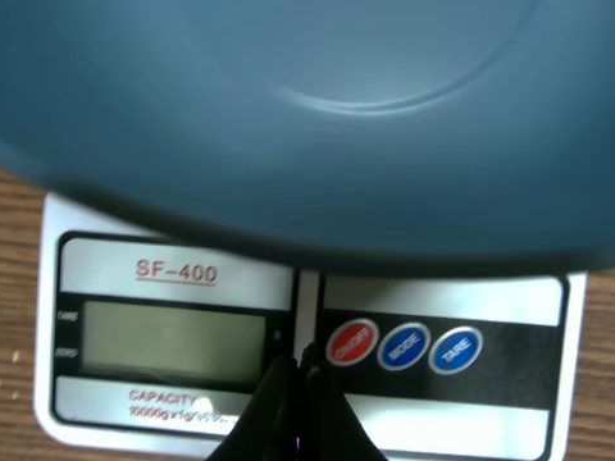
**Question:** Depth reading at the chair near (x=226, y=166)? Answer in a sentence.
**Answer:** There isn't a chair in this view.

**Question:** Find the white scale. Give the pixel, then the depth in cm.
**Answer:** (x=432, y=383), 11.4 centimeters

